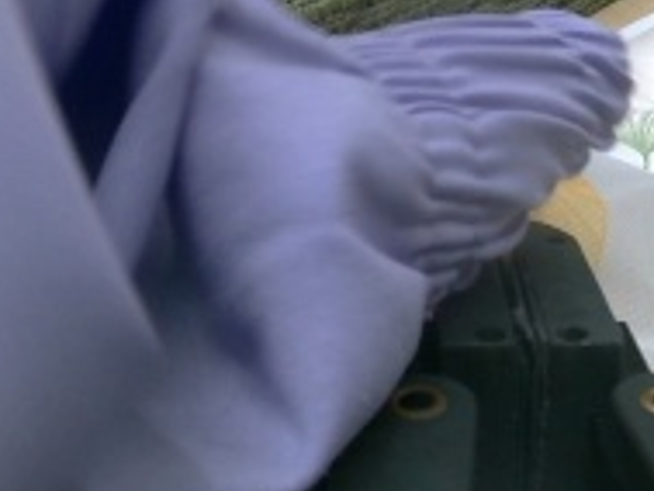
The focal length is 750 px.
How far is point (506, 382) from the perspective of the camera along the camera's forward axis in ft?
0.261

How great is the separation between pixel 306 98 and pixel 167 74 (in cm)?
1.3

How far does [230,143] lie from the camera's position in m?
0.070

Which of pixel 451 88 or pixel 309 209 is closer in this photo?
pixel 309 209

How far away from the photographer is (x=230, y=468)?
0.205ft

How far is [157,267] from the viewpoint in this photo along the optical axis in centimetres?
7.1

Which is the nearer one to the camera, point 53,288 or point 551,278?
point 53,288

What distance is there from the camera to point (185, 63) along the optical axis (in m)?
0.069

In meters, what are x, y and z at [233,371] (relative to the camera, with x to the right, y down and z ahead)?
(-0.008, 0.011, 0.067)

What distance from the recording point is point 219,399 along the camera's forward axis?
0.066m

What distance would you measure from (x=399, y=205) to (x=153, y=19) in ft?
0.094

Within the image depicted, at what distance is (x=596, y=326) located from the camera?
0.080m

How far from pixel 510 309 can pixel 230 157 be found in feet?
0.123

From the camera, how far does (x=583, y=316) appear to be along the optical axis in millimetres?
83

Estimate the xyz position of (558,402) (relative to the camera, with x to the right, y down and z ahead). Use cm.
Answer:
(2.5, 1.7, 7.8)

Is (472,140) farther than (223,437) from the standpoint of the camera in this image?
Yes

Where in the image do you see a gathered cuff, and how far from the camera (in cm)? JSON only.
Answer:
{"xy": [475, 146], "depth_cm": 8.5}
